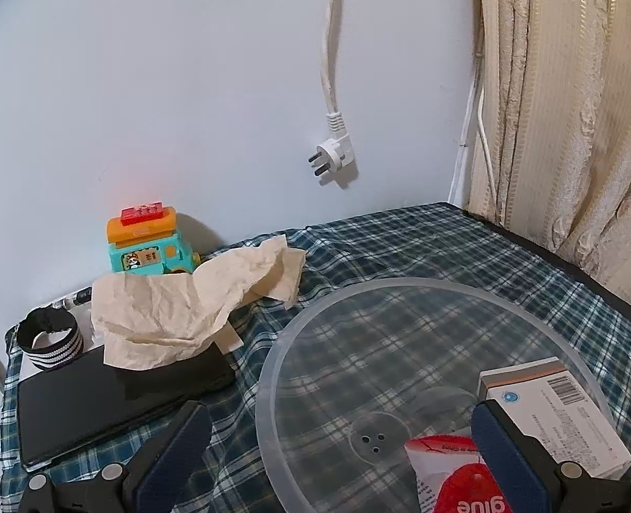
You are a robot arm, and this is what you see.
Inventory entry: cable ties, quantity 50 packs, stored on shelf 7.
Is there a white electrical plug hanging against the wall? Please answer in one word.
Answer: Yes
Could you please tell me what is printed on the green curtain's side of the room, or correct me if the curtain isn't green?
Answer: The curtain is beige, not green.
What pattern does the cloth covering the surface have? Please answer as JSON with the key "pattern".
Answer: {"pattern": "plaid"}
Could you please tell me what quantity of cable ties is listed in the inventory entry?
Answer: 50 packs
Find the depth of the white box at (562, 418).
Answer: Approximately 115 millimetres.
